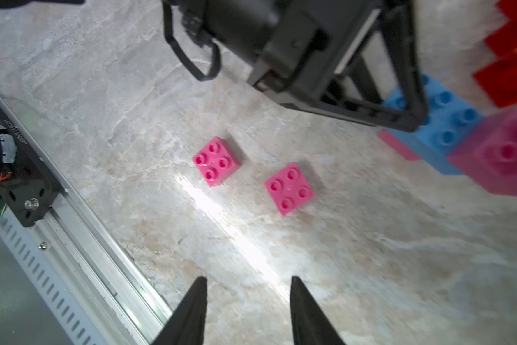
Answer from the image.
1. If you read the photo like a line of English text, does the blue brick near [455, 118] come after or before the middle?
1) before 2) after
2) after
2. Is the gripper's left side, from the camera's view, the side facing the blue brick near [455, 118]?
1) yes 2) no
2) no
3. If you scatter-plot the objects' pixel coordinates on matplotlib's default y-up axes without inverting them, which of the square pink plastic brick near [288, 187] or the blue brick near [455, 118] is plotted higher?
1) the square pink plastic brick 2) the blue brick
1) the square pink plastic brick
